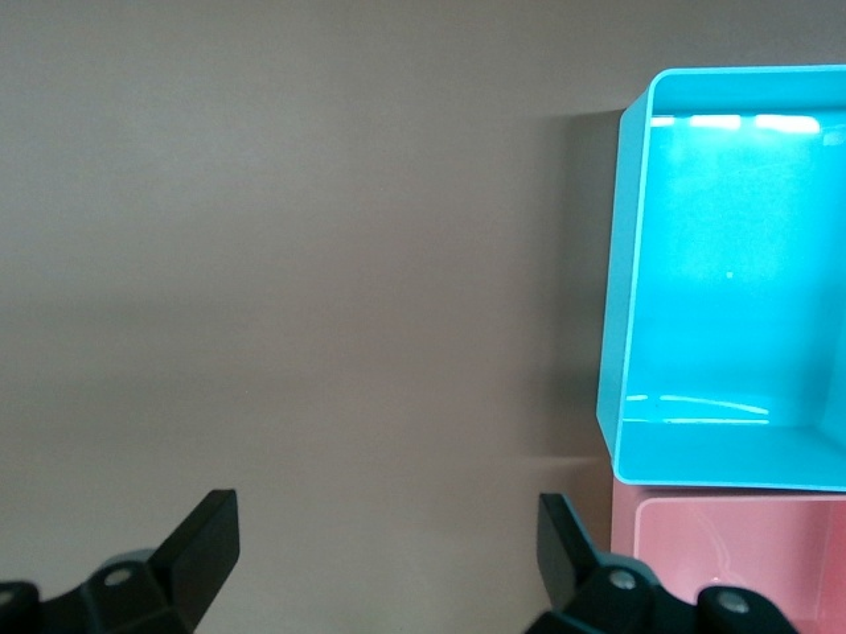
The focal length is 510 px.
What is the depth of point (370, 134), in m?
0.46
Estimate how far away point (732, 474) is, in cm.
42.2
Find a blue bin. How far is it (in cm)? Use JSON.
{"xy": [723, 373], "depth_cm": 49.5}
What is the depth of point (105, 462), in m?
0.56
